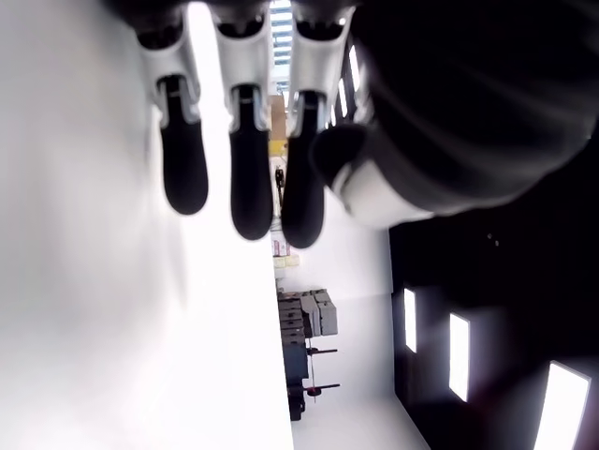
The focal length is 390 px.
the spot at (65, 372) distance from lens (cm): 5
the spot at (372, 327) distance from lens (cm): 322
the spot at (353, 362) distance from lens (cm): 326
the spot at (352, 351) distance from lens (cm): 325
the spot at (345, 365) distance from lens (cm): 327
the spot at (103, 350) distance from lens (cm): 6
